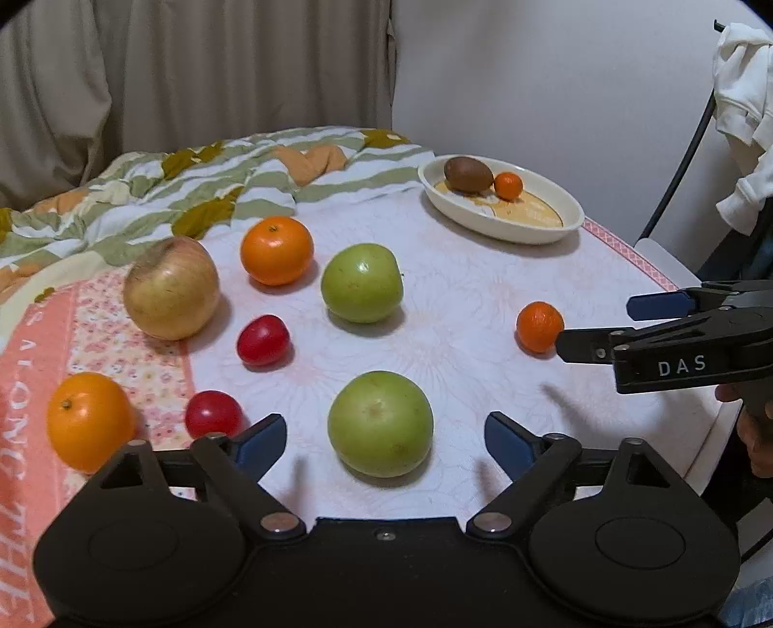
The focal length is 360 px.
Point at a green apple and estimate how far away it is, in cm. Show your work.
Pixel: (379, 419)
Edge pixels: (327, 424), (433, 424)
Size in pixels = 433 − 327 = 106 px
Actual size ≈ 4.8 cm
Depth = focal length × actual size ÷ size in pixels = 360 × 4.8 ÷ 106 = 16.3 cm
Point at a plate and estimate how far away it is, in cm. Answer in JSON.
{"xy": [449, 204], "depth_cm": 33.0}
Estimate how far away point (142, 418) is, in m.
0.182
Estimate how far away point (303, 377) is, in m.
0.217
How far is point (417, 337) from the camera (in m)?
0.246
